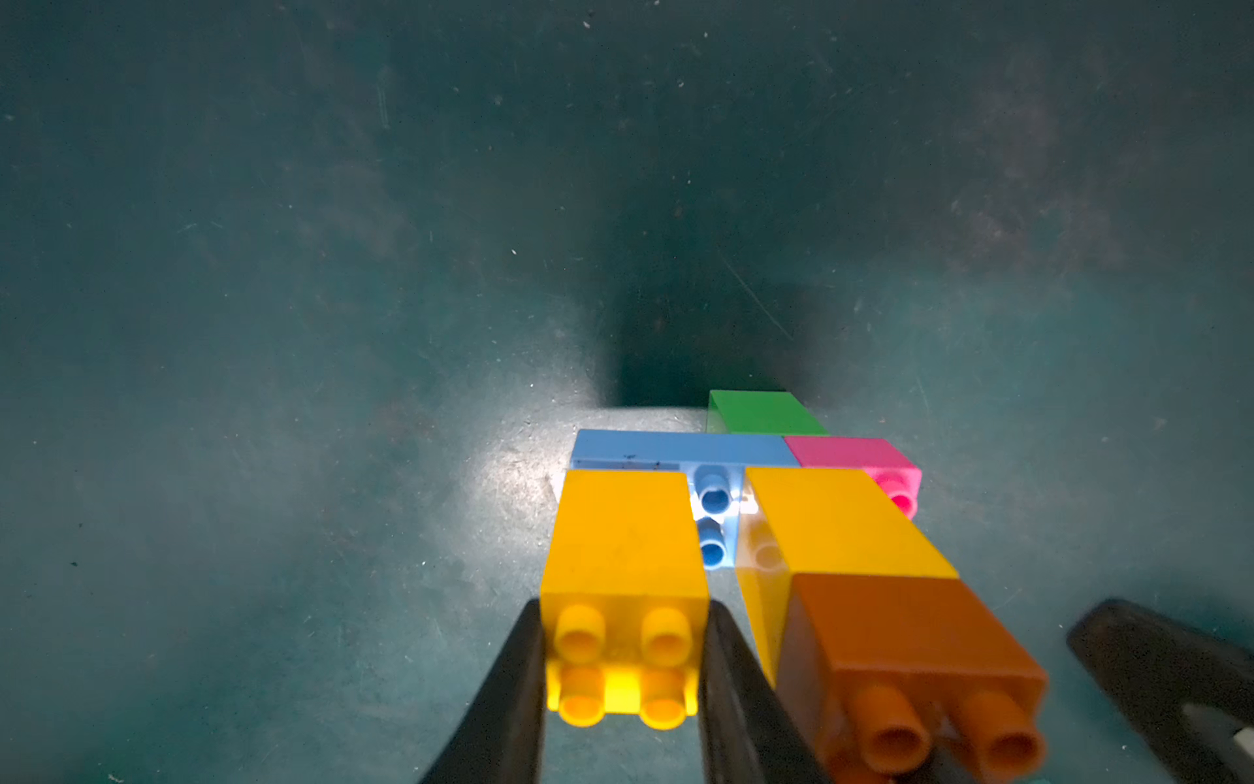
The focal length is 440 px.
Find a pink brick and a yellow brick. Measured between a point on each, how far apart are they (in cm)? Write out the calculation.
Pink brick: at (872, 455), depth ≈ 12.2 cm
Yellow brick: at (624, 592), depth ≈ 8.0 cm
Gap in the image plane ≈ 7.1 cm
Depth gap = 12.2 - 8.0 = 4.2 cm
Total distance = sqrt(gap in the image plane^2 + depth gap^2) = sqrt(7.1^2 + 4.2^2) = 8.2 cm
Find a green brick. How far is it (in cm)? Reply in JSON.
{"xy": [742, 412], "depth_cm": 14.9}
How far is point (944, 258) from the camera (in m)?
0.153
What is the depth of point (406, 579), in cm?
19.6
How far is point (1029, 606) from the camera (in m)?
0.193
